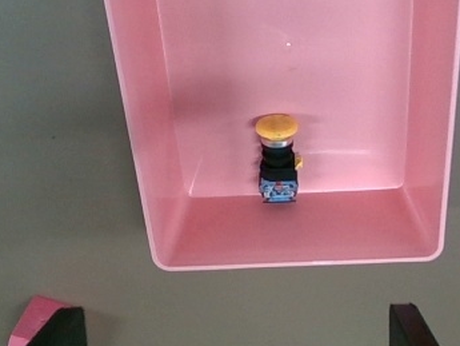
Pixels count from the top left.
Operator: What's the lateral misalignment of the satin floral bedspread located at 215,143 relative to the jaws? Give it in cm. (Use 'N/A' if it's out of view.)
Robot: N/A
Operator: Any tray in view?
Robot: yes
